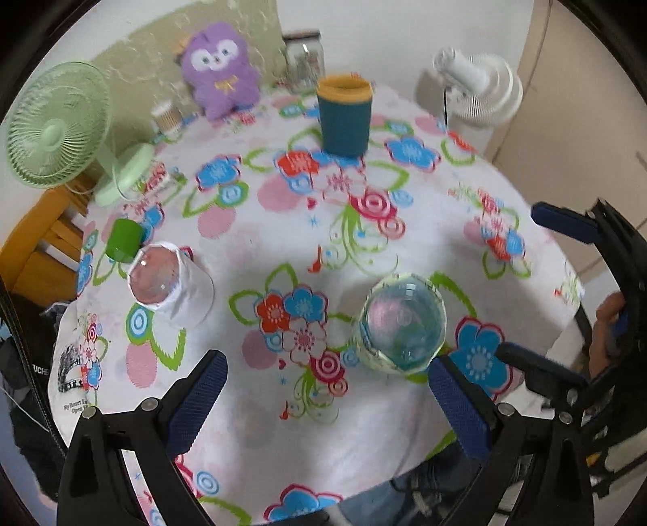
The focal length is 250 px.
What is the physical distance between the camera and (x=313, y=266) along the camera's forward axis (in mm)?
256

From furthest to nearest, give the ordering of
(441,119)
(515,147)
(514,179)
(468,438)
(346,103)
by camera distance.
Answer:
1. (514,179)
2. (515,147)
3. (441,119)
4. (346,103)
5. (468,438)

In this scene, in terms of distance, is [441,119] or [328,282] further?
[441,119]

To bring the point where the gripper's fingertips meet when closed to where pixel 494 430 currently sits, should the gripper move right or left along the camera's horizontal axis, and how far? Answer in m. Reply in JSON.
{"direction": "right", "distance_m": 0.055}

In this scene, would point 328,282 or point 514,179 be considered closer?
point 328,282

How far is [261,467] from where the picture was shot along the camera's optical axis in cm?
18.1

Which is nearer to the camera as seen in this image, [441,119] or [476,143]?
[441,119]

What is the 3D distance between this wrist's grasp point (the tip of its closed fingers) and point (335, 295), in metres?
0.115

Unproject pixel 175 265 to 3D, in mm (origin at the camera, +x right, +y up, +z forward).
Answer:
(-132, 15, 189)

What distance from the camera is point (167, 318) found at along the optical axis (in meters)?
0.198

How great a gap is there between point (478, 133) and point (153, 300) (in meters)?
1.428

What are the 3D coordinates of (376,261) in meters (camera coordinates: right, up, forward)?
(0.052, 0.022, 0.255)

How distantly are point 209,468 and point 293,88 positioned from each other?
0.637 metres

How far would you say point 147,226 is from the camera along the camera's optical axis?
29.9cm

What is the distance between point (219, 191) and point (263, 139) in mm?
125

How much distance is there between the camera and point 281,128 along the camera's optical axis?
359 millimetres

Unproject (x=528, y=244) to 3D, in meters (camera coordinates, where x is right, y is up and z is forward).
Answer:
(0.276, 0.051, 0.253)

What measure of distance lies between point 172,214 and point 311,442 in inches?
13.39

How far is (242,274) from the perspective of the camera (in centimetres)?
25.8

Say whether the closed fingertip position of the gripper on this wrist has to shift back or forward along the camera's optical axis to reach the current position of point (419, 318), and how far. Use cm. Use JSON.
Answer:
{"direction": "forward", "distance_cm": 2.8}

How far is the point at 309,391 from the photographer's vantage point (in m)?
0.210

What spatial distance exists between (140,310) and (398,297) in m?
0.297

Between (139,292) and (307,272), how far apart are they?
16.8cm

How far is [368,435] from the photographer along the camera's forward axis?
0.626 feet

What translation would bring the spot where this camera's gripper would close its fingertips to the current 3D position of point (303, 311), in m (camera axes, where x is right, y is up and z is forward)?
(-0.021, 0.007, 0.109)

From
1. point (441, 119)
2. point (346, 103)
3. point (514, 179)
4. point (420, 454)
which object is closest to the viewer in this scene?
point (420, 454)

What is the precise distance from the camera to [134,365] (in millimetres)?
223
